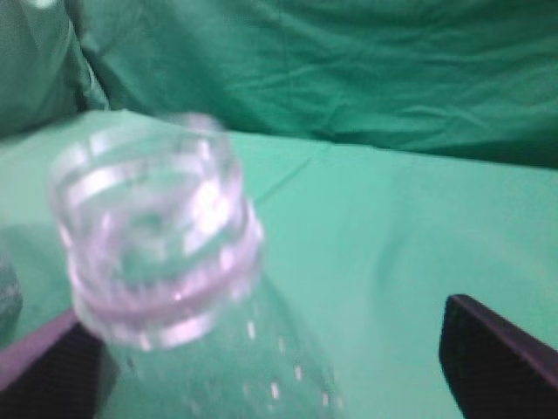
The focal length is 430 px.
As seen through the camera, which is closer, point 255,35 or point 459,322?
point 459,322

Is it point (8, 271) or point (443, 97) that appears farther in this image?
point (443, 97)

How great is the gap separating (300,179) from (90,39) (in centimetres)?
57.3

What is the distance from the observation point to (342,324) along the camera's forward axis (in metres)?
0.27

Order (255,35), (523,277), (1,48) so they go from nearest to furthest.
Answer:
1. (523,277)
2. (255,35)
3. (1,48)

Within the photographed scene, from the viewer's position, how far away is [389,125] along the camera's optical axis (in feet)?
1.65

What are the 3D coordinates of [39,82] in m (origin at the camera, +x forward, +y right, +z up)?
(0.780, -0.436, 0.201)

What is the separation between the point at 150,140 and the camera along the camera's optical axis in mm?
603

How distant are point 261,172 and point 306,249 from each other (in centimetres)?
16.3

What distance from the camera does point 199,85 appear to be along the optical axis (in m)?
0.67

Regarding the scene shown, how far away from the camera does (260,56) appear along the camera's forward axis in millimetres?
565

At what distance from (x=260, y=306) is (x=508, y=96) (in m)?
0.31

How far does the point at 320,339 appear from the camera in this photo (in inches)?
10.39

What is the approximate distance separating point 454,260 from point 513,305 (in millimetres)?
52

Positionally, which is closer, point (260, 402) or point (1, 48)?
point (260, 402)

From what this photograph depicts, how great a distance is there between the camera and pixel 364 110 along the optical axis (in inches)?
20.22

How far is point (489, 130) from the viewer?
1.430ft

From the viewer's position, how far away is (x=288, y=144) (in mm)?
555

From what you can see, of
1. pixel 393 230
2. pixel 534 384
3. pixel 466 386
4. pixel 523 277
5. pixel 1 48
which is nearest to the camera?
pixel 534 384

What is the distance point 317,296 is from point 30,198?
1.298 feet

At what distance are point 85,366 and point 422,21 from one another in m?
0.44

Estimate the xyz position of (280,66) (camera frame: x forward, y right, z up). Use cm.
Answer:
(55.4, -0.1, 16.4)

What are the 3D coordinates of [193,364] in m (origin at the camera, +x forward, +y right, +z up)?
(0.264, -0.053, -0.105)
